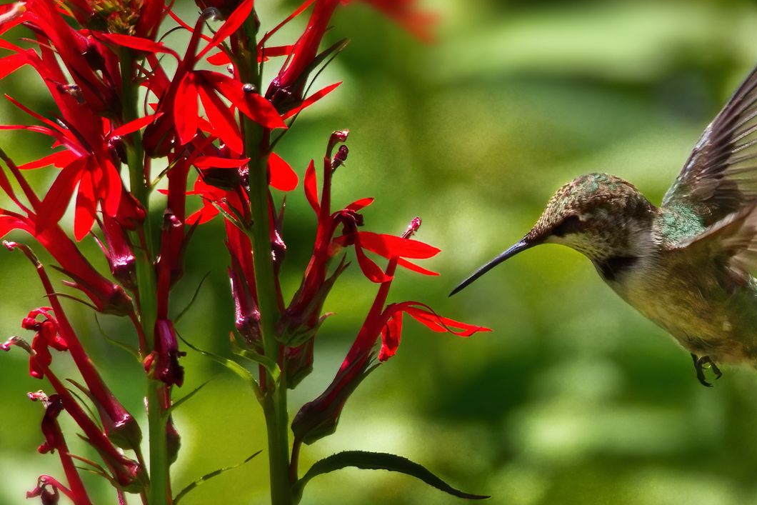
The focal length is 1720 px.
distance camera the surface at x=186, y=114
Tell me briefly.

It's 11 in away.

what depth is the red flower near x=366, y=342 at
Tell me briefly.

Estimated at 13 in.

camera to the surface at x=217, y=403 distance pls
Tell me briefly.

Approximately 19 in.

